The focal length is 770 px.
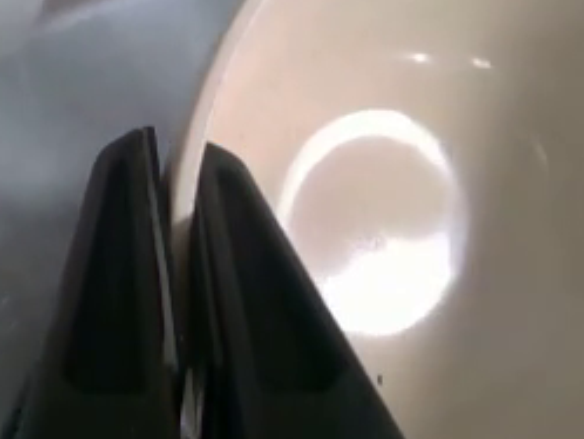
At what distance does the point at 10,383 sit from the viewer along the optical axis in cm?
71.4

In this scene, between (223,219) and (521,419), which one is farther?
(521,419)

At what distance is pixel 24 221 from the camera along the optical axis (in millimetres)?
716

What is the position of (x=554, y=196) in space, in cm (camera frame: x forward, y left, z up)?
(18.8, -5.7, 0.6)

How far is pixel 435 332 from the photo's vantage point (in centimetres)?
18.3

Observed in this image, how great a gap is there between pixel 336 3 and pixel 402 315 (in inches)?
2.86

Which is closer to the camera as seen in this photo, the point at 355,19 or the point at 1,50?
the point at 355,19

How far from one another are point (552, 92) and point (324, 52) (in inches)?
2.17

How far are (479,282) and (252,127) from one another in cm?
6.9

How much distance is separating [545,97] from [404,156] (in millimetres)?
32

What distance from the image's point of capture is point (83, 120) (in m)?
0.75

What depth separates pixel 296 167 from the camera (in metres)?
0.17

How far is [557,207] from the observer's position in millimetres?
188

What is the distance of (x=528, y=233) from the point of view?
18.8 centimetres

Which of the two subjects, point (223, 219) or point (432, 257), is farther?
point (432, 257)

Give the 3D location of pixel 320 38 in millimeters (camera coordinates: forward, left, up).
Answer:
(151, -5, 35)

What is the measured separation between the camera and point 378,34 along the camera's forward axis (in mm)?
162
